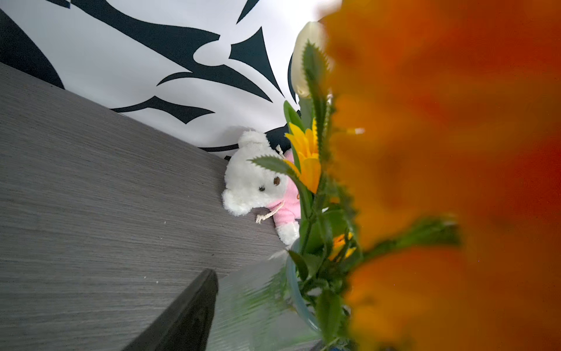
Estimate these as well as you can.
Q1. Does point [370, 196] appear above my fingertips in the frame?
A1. Yes.

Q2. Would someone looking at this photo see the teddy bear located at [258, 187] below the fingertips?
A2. No.

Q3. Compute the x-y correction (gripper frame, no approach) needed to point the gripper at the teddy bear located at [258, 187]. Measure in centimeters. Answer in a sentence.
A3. The sideways and vertical offset from the gripper's axis to the teddy bear located at [258, 187] is 4.9 centimetres to the left and 9.6 centimetres down.

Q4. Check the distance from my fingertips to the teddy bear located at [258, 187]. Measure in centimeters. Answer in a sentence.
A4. The teddy bear located at [258, 187] is 25.9 centimetres away.

